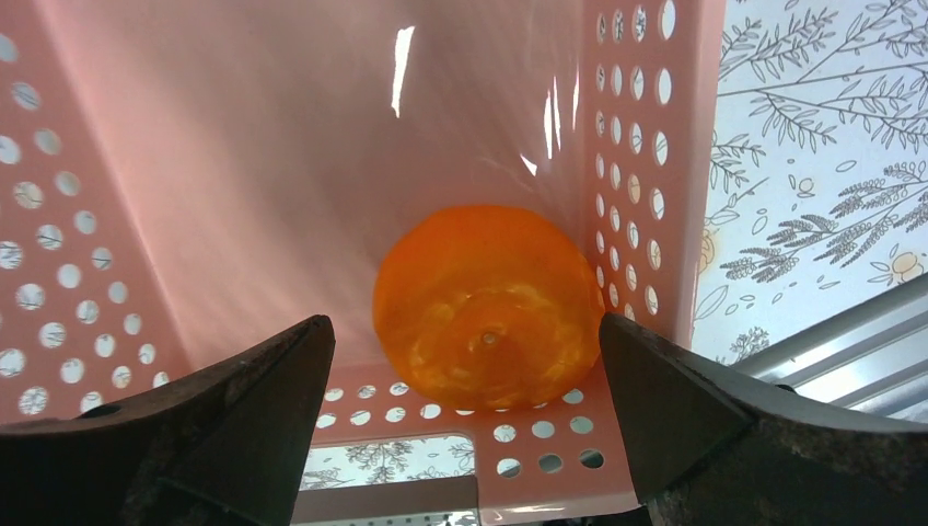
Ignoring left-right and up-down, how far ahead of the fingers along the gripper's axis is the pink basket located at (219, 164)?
70 millimeters
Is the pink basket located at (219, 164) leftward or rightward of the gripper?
Left
